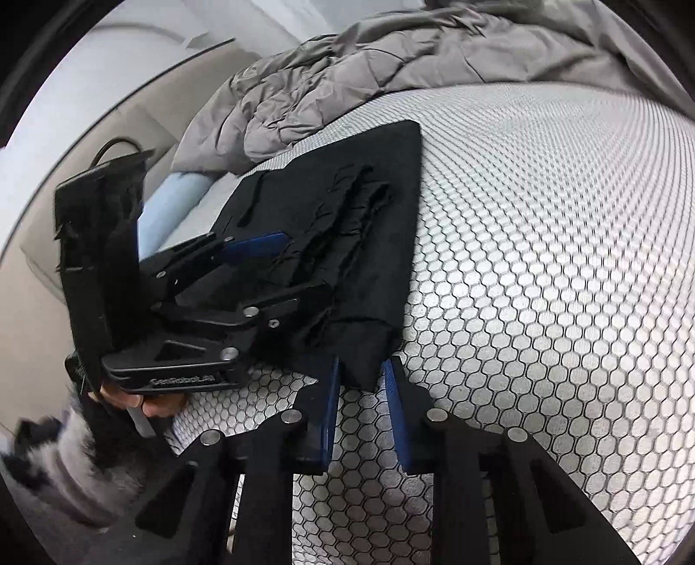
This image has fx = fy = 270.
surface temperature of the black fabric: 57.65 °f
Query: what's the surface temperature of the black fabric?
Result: the black fabric's surface temperature is 57.65 °f.
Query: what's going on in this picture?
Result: a hand-held black gripper and a second gripper's jaws are at a piece of folded black fabric on a surface with a honeycomb pattern.
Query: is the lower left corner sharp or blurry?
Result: pretty blurry
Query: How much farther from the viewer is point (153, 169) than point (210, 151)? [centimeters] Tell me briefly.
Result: by 29.5 centimetres
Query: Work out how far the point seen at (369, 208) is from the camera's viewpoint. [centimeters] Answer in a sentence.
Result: Its depth is about 17.9 centimetres.
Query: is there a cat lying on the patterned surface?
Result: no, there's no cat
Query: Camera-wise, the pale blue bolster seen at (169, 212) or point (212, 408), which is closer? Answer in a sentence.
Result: Point (212, 408) is closer to the camera.
